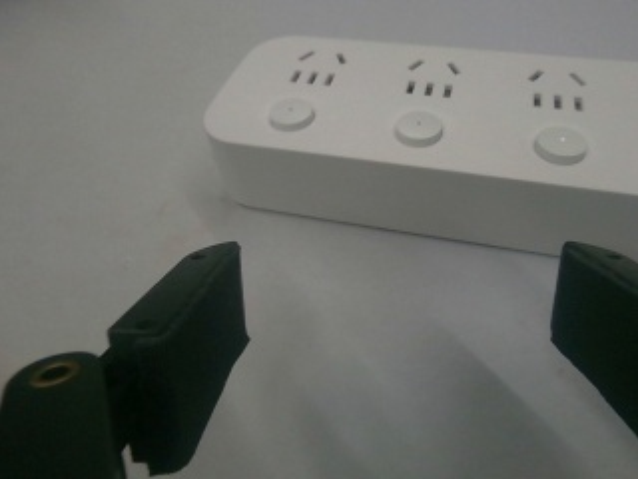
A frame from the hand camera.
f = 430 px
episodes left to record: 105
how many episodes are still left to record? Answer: there are 105 episodes left to record.
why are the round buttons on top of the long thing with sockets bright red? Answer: they aren't red, the round buttons are white.
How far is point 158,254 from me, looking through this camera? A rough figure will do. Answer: 153 millimeters.
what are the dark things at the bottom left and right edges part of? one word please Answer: gripper
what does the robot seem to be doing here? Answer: it looks like it's reaching toward a white power strip, maybe to press a button or plug something in.
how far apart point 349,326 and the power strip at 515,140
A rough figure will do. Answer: About 73 millimeters.
